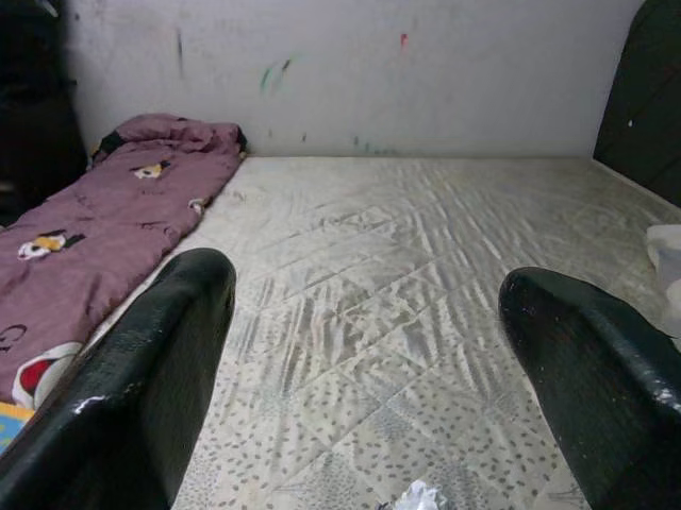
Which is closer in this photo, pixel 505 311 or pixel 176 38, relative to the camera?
pixel 505 311

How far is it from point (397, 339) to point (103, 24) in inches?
54.17

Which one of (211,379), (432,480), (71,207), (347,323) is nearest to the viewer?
(211,379)

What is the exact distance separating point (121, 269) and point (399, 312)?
0.539m

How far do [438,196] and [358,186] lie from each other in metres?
0.237

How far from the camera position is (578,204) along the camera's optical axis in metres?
1.180

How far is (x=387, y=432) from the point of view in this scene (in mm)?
540

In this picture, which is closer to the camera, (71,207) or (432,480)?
(432,480)

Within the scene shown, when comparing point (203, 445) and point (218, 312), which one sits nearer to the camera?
point (218, 312)

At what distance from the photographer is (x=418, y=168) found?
4.683ft

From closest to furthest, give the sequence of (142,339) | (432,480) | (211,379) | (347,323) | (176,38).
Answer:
(142,339)
(211,379)
(432,480)
(347,323)
(176,38)

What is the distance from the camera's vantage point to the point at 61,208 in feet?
3.539

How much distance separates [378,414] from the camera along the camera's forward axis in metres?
0.565

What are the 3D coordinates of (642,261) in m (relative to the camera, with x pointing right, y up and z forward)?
(0.636, -0.017, 0.914)

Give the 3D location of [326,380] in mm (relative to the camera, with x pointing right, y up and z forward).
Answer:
(-24, -182, 618)

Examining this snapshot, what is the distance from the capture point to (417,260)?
908mm

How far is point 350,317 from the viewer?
29.29 inches

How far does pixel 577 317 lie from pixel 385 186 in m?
1.229

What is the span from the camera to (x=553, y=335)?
8.1cm

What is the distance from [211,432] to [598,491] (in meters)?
0.548

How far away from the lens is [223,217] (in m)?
1.094

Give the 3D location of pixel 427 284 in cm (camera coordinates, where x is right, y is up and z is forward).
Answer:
(16.2, -5.9, 83.2)

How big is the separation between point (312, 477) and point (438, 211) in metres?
0.782
